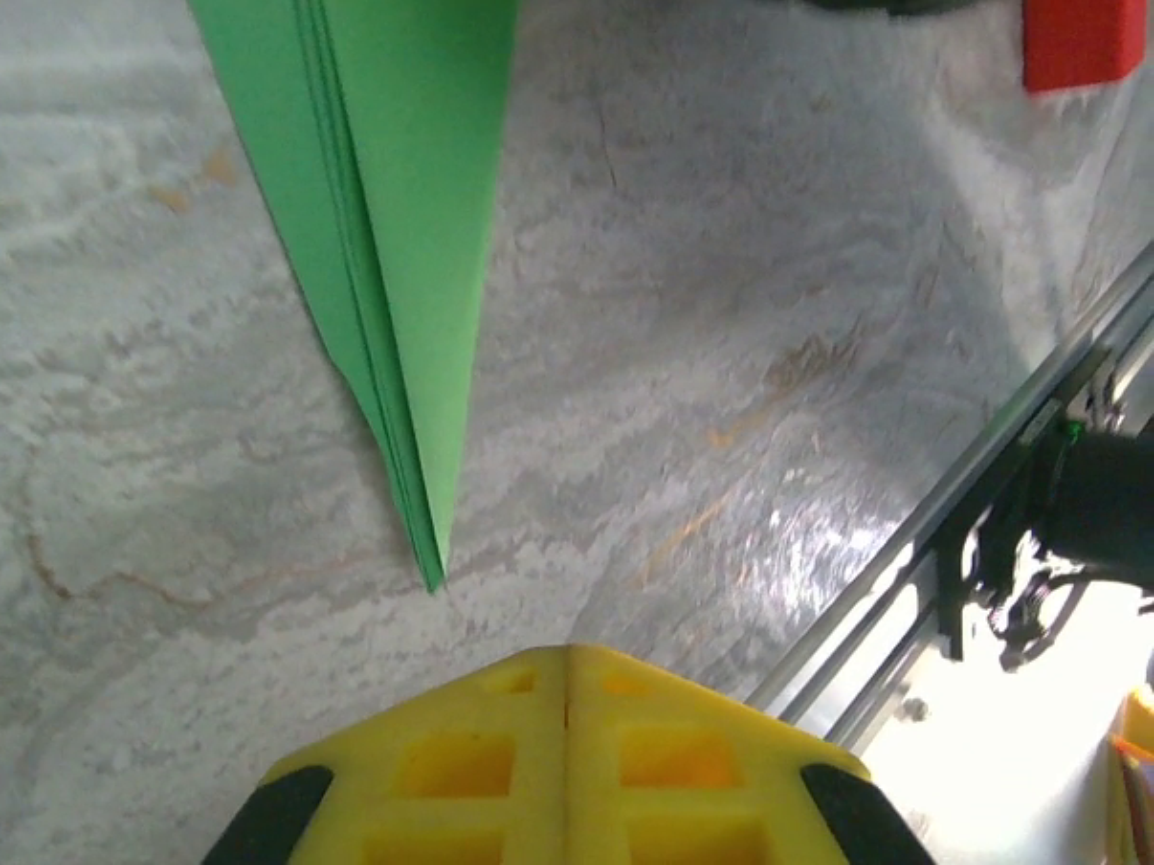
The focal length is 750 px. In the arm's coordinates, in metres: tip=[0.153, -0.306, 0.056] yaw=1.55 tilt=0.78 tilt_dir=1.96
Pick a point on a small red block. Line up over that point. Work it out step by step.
Small red block: pixel (1084, 20)
Going straight down, the gripper lands at: (380, 583)
Offset right in the picture ≈ 0.261 m
Offset up in the picture ≈ 0.139 m
Picture right, in the arm's axes = (cos(yaw), sin(yaw)) = (cos(1.55), sin(1.55)) = (0.021, 1.000)
Picture up, in the arm's axes = (-sin(yaw), cos(yaw)) = (-1.000, 0.021)
Move = offset right × picture right + offset up × picture up = 0.261 × (0.021, 1.000) + 0.139 × (-1.000, 0.021) = (-0.134, 0.264) m
Target = tip + move = (0.153, -0.306) + (-0.134, 0.264) = (0.019, -0.042) m
Distance to move = √((-0.134)² + 0.264²) = 0.296 m
Already lined up (within 0.02 m)? 0.296 ≥ 0.02, so no
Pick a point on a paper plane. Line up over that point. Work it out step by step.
Paper plane: pixel (408, 234)
Going straight down, the gripper lands at: (380, 583)
Offset right in the picture ≈ 0.006 m
Offset up in the picture ≈ 0.057 m
Picture right, in the arm's axes = (cos(yaw), sin(yaw)) = (cos(1.55), sin(1.55)) = (0.021, 1.000)
Picture up, in the arm's axes = (-sin(yaw), cos(yaw)) = (-1.000, 0.021)
Move = offset right × picture right + offset up × picture up = 0.006 × (0.021, 1.000) + 0.057 × (-1.000, 0.021) = (-0.057, 0.007) m
Target = tip + move = (0.153, -0.306) + (-0.057, 0.007) = (0.096, -0.299) m
Distance to move = √((-0.057)² + 0.007²) = 0.057 m
Already lined up (within 0.02 m)? 0.057 ≥ 0.02, so no
